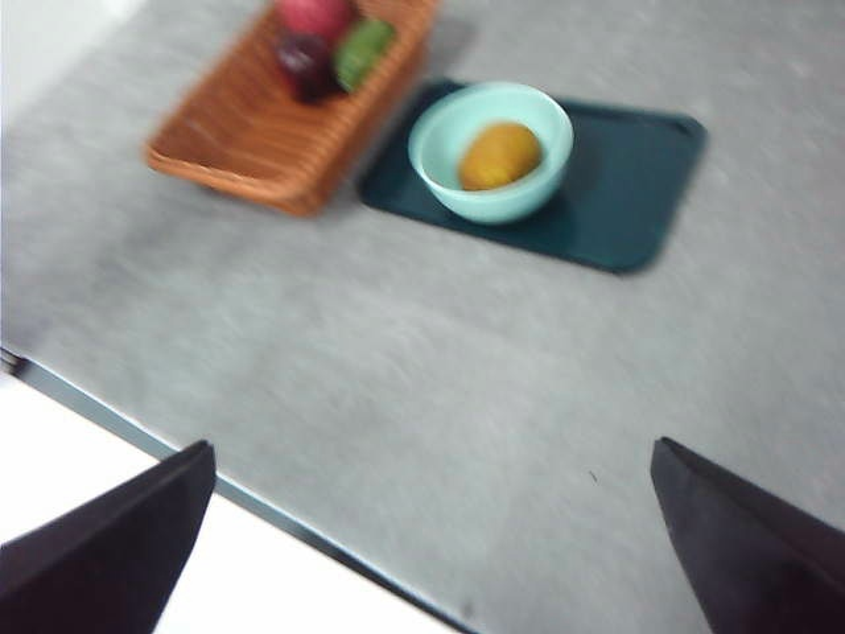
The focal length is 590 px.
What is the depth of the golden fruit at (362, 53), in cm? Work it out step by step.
True size ~ 4.0 cm
Edge pixels: (343, 39), (375, 63)
Size in pixels = sqrt((375 - 343)**2 + (63 - 39)**2) = 40 px
Distance = focal length * true size / size in pixels = 590 * 4.0 / 40 = 59.0 cm
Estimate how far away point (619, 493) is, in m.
0.357
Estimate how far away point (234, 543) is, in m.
0.395
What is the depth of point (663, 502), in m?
0.118
